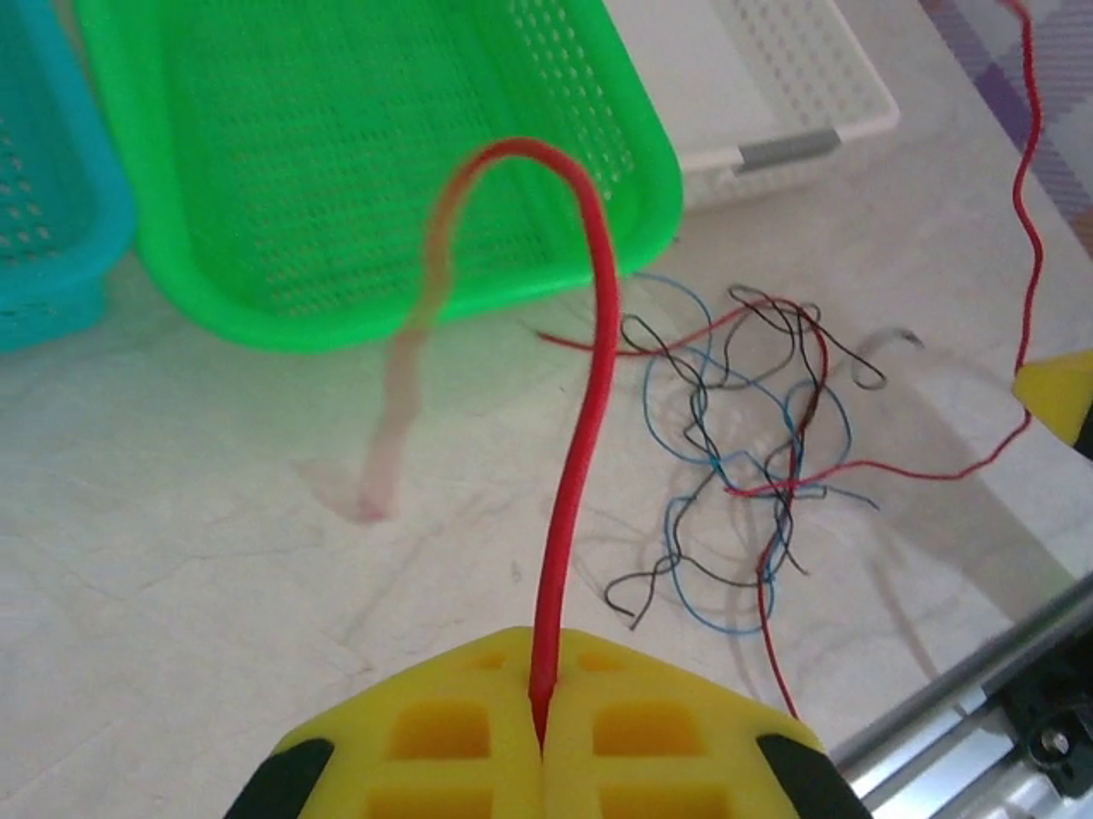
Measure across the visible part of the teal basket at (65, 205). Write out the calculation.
True size ~ 13.1 cm
Edge pixels: (67, 43), (67, 333)
Apparent size = 333 - 43 = 290 px
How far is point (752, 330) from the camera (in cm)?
46.1
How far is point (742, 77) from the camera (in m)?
0.536
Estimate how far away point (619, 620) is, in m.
0.372
